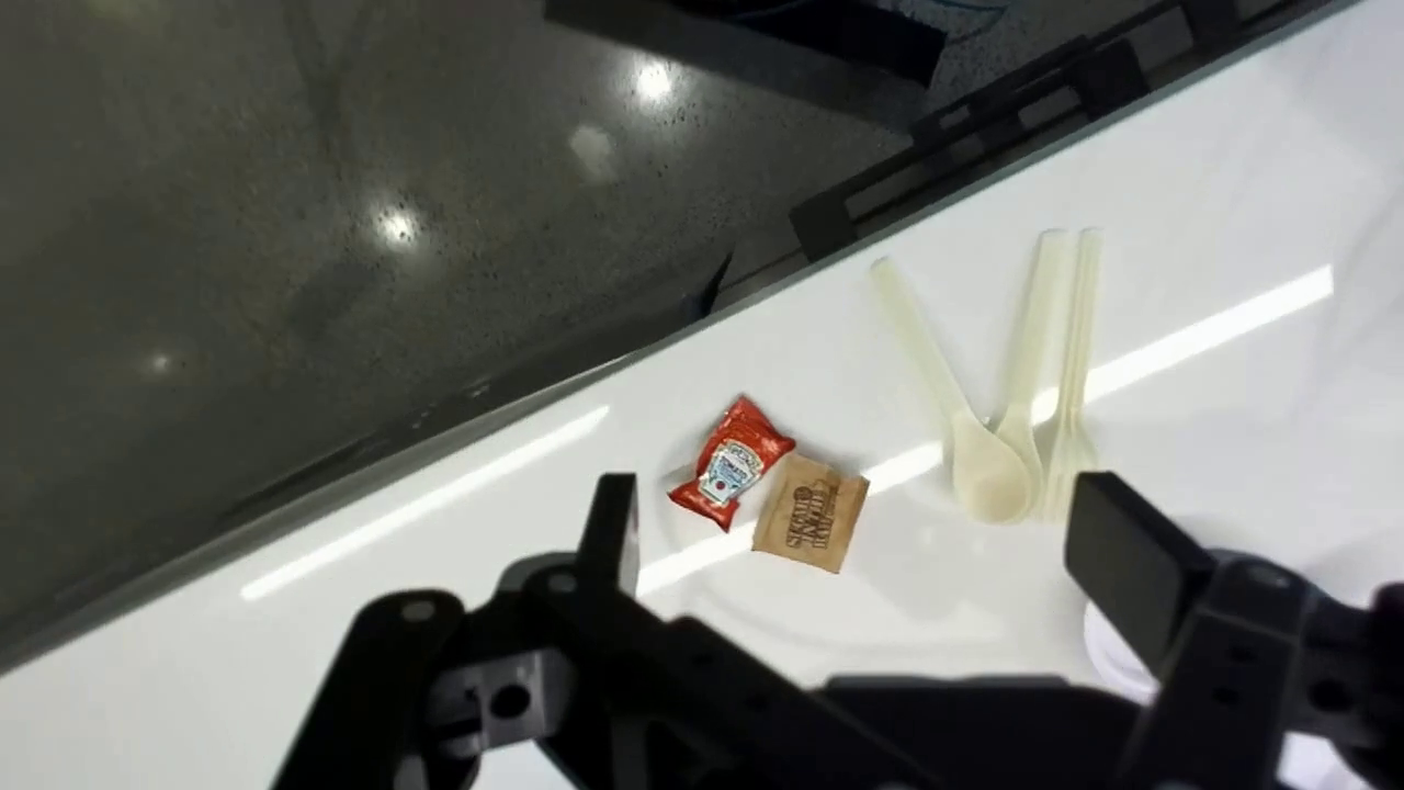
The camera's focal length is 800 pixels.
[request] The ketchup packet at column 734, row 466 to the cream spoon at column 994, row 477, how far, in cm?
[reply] 13 centimetres
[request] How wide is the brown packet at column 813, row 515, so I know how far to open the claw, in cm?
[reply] 5 centimetres
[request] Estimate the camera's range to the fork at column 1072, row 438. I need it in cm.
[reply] 40 centimetres
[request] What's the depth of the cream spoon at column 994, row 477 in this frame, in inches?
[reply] 16 inches
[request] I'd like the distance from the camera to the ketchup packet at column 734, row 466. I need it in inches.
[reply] 16 inches
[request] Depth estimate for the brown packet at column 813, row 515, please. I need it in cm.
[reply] 42 centimetres
